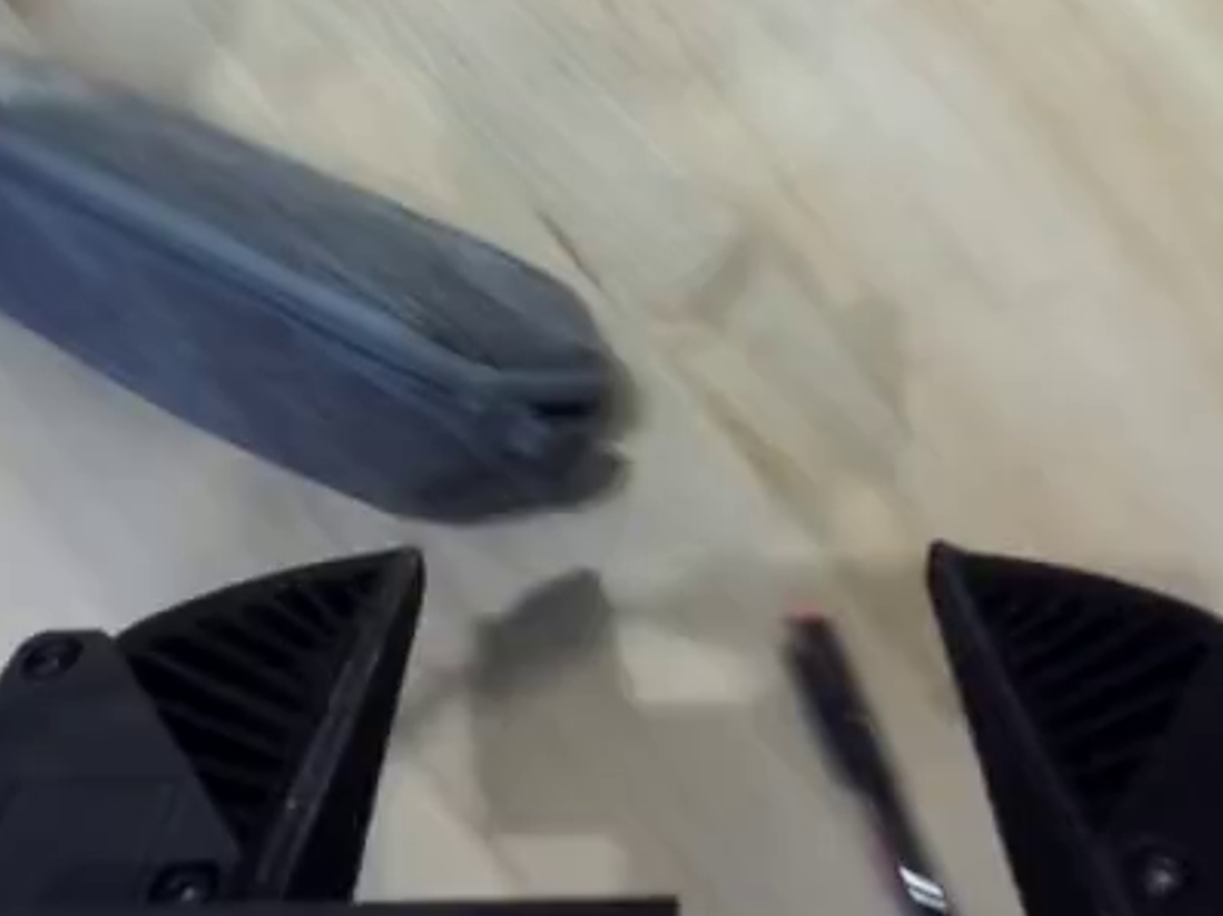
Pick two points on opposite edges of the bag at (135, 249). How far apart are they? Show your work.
True size ~ 7.4 cm
Opposite edges: (87, 361), (192, 118)
Size in the image = sqrt((192 - 87)**2 + (361 - 118)**2) = 265 px
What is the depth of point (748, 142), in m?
0.353
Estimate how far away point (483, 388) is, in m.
0.268
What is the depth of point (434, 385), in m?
0.265
